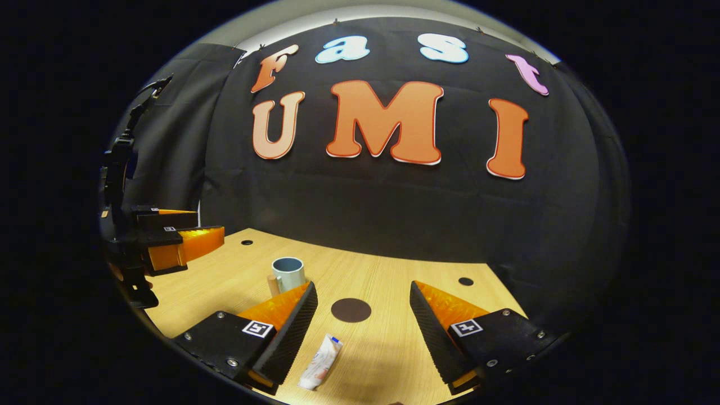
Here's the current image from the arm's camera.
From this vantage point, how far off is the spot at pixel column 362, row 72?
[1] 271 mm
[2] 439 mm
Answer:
[2] 439 mm
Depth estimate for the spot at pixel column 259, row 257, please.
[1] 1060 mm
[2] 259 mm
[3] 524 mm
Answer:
[3] 524 mm
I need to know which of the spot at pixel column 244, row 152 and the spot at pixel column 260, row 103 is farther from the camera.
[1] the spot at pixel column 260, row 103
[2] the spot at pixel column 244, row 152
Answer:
[2] the spot at pixel column 244, row 152
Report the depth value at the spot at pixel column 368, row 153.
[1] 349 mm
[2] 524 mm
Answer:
[2] 524 mm
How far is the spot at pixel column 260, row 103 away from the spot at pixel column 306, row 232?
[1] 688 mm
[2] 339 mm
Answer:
[1] 688 mm
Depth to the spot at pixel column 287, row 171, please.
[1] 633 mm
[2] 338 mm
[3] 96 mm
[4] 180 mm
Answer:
[1] 633 mm
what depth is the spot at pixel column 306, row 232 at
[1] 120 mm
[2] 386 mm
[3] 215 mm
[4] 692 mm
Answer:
[4] 692 mm
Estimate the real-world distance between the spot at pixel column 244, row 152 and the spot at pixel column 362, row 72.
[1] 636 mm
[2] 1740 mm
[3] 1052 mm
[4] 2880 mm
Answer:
[1] 636 mm
